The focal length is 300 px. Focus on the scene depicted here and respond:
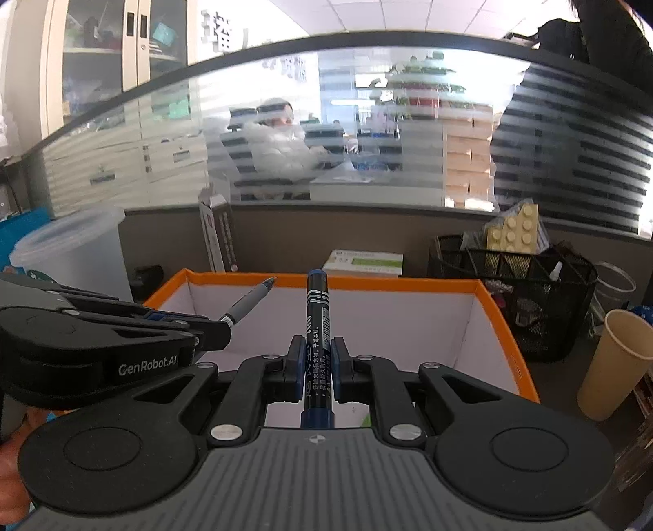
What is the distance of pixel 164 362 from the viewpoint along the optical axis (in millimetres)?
103

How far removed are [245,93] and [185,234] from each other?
0.806 ft

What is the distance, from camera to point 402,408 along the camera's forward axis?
0.215 ft

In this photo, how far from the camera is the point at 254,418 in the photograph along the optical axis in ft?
0.201

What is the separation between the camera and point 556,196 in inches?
11.49

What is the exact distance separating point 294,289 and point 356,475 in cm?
23.6

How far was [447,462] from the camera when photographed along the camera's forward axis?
0.044 m

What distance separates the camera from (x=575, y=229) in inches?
11.53

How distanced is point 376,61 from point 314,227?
23.2 cm

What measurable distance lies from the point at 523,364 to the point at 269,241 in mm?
358

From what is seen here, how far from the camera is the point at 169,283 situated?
0.275 metres

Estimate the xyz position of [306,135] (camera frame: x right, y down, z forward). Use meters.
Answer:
(-0.010, -0.173, 0.363)

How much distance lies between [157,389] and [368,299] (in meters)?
0.216

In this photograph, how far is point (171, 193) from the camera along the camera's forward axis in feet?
1.518

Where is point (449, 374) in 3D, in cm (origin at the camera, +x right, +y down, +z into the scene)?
(4.0, 3.0, 8.0)

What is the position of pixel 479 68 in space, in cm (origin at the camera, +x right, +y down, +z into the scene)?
(19.3, -23.7, 25.9)

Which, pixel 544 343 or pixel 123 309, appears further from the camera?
pixel 544 343

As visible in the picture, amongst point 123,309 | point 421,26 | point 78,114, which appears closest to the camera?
point 123,309

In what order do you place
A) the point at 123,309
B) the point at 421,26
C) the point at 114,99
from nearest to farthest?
the point at 123,309 < the point at 114,99 < the point at 421,26

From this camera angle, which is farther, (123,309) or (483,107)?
(483,107)

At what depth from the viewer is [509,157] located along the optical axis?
29.6 cm

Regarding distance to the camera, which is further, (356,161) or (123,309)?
(356,161)

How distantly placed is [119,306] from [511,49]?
450 millimetres
